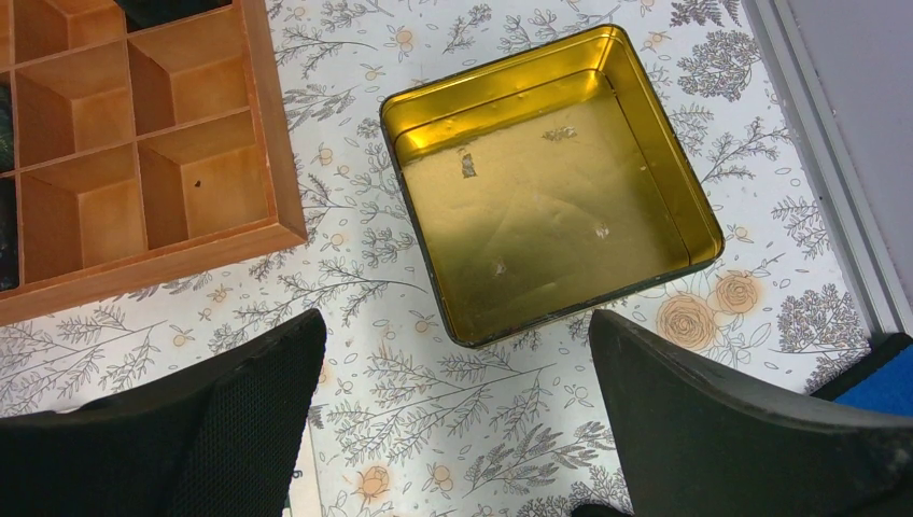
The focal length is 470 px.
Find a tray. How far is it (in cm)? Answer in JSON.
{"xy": [153, 178], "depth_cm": 32.1}
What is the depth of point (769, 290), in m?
0.312
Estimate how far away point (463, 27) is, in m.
0.369
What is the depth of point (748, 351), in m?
0.304
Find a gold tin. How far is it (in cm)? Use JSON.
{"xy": [559, 207], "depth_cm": 32.9}
